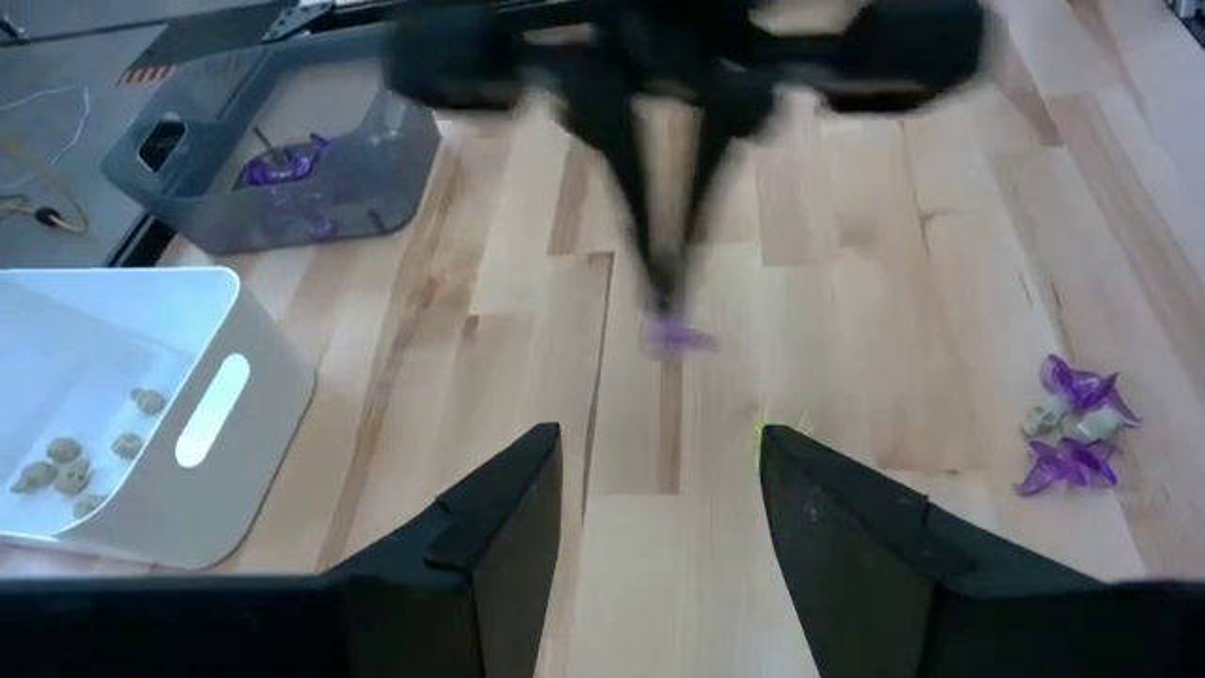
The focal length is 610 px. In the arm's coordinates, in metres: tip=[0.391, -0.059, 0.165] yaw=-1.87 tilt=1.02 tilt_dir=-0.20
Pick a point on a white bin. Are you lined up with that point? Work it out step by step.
White bin: pixel (110, 330)
Spot straight below the gripper: (707, 651)
Gap right in the image ≈ -0.346 m
Gap up in the image ≈ 0.186 m
Image right, in the arm's axes = (cos(yaw), sin(yaw)) = (cos(-1.87), sin(-1.87)) = (-0.295, -0.956)
Image up, in the arm's axes = (-sin(yaw), cos(yaw)) = (0.956, -0.295)
Move = gap right × image right + gap up × image up = -0.346 × (-0.295, -0.956) + 0.186 × (0.956, -0.295) = (0.280, 0.276) m
Target = tip + move = (0.391, -0.059) + (0.280, 0.276) = (0.671, 0.217) m
Length of the move = √(0.280² + 0.276²) = 0.393 m
Lined up (within 0.02 m)? 0.393 ≥ 0.02, so no
